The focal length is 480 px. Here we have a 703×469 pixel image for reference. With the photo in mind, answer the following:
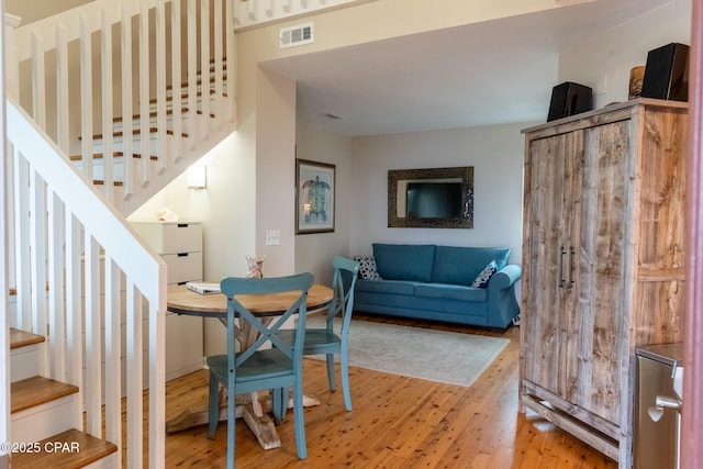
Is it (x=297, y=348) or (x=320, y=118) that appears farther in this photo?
(x=320, y=118)

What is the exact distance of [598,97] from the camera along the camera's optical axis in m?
3.02

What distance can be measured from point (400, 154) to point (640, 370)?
182 inches

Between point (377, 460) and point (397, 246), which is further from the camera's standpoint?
point (397, 246)

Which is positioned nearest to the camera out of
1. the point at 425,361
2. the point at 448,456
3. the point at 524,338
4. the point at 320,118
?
the point at 448,456

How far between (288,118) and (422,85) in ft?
3.90

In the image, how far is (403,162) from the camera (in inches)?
253

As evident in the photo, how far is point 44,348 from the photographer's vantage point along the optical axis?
6.37ft

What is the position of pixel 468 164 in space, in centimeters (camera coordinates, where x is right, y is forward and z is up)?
(147, 598, 88)

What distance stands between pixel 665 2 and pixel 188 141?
9.87 feet

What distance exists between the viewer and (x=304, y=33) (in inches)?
133

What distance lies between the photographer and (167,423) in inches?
111

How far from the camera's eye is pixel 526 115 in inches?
209

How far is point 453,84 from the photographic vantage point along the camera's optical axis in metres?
4.07

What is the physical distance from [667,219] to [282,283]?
1882 mm

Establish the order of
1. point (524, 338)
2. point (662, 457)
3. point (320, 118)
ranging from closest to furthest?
point (662, 457)
point (524, 338)
point (320, 118)

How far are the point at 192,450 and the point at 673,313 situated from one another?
2550mm

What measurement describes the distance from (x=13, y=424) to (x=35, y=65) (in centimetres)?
169

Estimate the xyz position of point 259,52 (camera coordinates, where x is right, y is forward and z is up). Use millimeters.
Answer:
(-694, 3604, 1381)

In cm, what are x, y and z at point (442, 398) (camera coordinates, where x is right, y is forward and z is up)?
(64, 334, -115)

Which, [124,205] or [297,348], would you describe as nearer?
[297,348]

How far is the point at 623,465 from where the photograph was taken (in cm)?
225

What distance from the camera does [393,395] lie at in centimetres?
338
